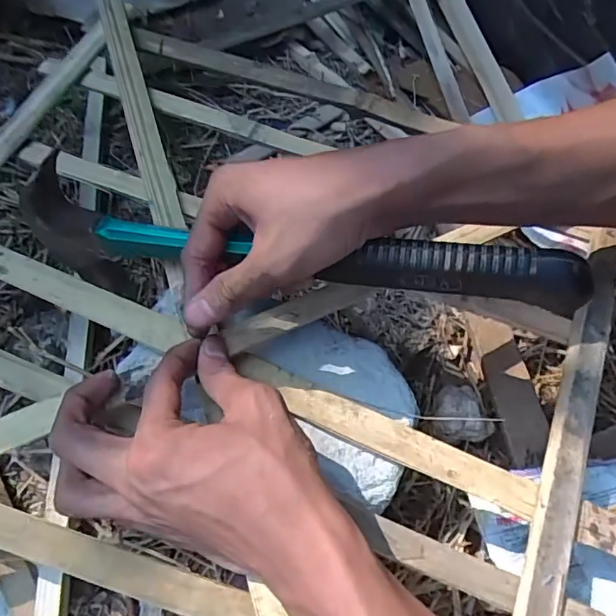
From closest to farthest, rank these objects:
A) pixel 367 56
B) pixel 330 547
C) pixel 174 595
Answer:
1. pixel 330 547
2. pixel 174 595
3. pixel 367 56

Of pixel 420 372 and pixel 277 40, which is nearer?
pixel 420 372

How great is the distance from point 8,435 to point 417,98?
20.03 inches

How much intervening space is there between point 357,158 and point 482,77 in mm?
395

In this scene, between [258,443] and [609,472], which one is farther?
[609,472]

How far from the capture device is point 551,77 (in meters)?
0.511

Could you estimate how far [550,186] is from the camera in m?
0.269

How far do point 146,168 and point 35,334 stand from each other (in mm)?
156

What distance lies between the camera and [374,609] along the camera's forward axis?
20.1 centimetres

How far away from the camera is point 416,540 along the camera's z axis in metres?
0.290

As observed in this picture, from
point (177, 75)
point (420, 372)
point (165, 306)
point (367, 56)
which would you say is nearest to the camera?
point (165, 306)

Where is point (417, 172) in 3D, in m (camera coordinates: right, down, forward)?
(0.053, -0.065, 0.247)

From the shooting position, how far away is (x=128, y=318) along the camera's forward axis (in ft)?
1.107

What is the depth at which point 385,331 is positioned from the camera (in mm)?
449

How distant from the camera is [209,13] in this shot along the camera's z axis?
61.5cm

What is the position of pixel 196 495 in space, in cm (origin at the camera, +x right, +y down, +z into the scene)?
(-4.9, 8.2, 22.6)

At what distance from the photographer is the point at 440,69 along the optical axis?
57.0cm

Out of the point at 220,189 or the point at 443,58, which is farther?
the point at 443,58

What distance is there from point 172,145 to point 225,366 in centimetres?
30.0

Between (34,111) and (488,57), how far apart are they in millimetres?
459

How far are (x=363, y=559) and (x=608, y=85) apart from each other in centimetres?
47.7

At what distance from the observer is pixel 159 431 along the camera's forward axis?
237mm

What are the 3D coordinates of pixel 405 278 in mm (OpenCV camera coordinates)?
(53, -16, 280)
